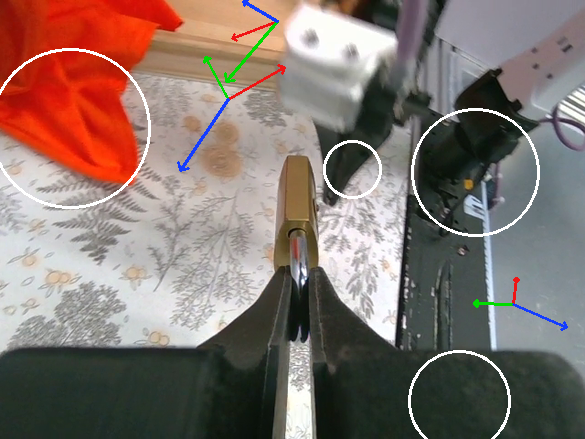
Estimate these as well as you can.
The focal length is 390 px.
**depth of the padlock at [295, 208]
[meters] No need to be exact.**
0.15m

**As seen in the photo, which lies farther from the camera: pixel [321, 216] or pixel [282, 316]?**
pixel [321, 216]

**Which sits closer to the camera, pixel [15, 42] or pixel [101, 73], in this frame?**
pixel [15, 42]

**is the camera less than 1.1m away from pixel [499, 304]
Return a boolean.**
true

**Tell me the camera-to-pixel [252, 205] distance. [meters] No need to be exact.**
0.43m

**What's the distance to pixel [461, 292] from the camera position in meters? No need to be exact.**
0.47m

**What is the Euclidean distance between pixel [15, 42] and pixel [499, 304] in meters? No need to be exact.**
0.58m

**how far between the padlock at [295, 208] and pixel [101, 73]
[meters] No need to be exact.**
0.37m

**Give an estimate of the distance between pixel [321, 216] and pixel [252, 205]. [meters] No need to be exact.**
0.08m

